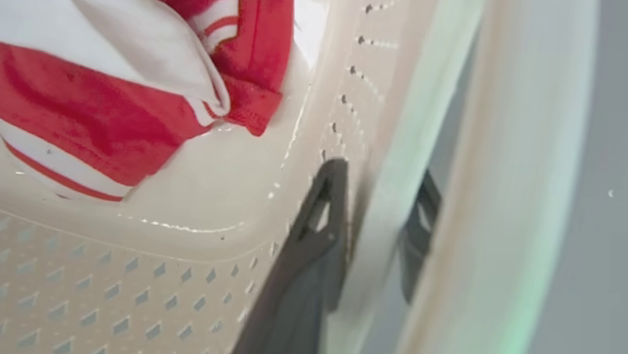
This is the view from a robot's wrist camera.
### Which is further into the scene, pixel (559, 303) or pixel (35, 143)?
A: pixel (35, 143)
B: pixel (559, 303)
B

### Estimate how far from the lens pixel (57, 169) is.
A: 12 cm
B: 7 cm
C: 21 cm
C

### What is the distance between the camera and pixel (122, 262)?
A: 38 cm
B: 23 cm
B

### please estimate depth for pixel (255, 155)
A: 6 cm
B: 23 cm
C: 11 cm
B

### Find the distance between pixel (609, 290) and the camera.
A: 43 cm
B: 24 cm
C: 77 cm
B

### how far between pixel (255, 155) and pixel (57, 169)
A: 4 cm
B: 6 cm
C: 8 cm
C

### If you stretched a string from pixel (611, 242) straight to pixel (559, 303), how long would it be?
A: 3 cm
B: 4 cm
B

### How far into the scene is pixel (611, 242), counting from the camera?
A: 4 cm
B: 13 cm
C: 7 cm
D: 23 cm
D

